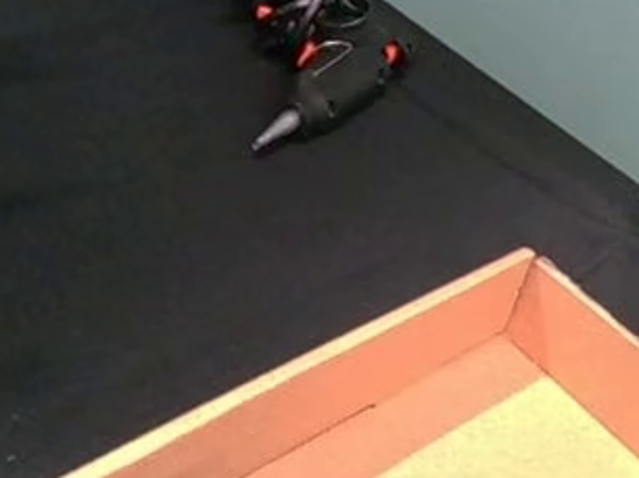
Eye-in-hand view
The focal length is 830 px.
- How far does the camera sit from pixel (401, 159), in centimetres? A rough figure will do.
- 39 cm.
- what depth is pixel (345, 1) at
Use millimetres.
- Roughly 402 mm.
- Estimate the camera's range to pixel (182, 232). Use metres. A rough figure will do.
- It's about 0.33 m away.
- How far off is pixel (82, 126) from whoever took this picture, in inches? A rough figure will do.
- Somewhere near 15 in.
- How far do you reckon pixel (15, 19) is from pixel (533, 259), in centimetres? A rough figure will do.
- My estimate is 29 cm.
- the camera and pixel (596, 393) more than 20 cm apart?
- Yep
